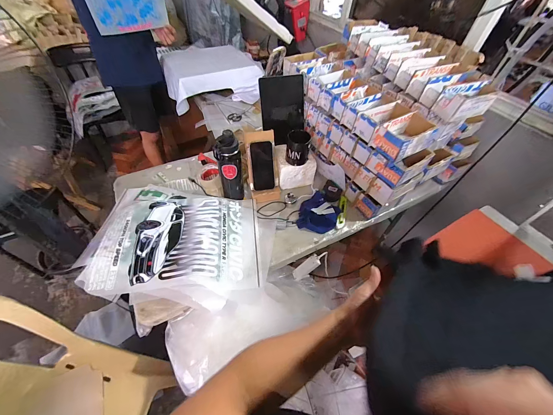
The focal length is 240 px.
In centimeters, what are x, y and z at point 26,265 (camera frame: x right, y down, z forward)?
(-152.7, 35.6, 149.6)

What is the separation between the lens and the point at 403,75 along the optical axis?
83.2 cm

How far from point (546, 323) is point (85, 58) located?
2.940m

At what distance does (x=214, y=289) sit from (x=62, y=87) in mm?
2261

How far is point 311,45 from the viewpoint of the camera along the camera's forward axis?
1.715 metres

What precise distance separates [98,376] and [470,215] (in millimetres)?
1361

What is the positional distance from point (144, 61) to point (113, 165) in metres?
1.316

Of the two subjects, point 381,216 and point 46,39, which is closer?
point 381,216

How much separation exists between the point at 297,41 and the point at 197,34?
1.093 meters

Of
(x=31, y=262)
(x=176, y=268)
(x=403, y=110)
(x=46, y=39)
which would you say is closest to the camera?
(x=176, y=268)

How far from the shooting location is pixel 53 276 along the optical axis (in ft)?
5.189

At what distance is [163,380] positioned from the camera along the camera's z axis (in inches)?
34.15

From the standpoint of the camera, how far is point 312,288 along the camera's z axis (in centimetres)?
95.1

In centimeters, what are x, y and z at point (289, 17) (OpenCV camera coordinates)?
(8.3, -121.1, 155.9)

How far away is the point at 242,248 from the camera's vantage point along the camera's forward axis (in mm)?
785

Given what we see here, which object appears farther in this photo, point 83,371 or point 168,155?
point 168,155

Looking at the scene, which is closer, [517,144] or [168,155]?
[517,144]

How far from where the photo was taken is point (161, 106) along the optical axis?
1655 millimetres

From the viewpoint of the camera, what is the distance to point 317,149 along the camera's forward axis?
1017 millimetres

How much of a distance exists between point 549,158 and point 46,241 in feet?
5.366

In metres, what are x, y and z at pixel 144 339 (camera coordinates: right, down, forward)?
(-0.646, 0.648, 1.201)

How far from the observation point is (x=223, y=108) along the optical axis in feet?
4.625

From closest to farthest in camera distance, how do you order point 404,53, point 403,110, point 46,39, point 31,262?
1. point 403,110
2. point 404,53
3. point 31,262
4. point 46,39
